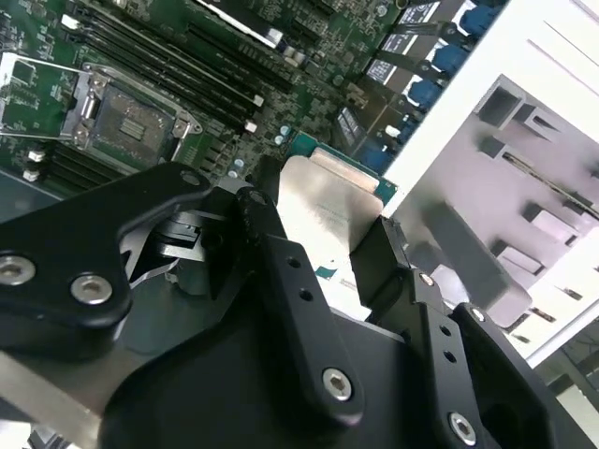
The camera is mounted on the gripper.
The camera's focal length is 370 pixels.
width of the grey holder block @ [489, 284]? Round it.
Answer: Roughly 3 cm
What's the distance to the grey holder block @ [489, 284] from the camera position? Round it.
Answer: Roughly 25 cm
